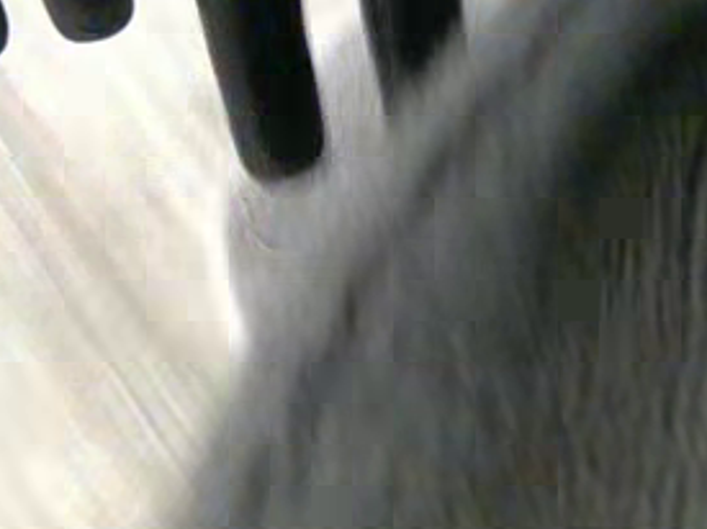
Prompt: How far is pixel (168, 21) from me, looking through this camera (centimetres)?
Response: 74.7 centimetres.

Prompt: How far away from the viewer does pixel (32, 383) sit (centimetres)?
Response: 64.5 centimetres.

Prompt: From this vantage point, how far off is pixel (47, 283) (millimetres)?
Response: 666 millimetres.

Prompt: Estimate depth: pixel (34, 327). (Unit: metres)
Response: 0.656 metres.

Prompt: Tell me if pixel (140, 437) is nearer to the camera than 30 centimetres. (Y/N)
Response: N.

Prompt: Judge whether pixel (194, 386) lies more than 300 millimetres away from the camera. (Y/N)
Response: Y.

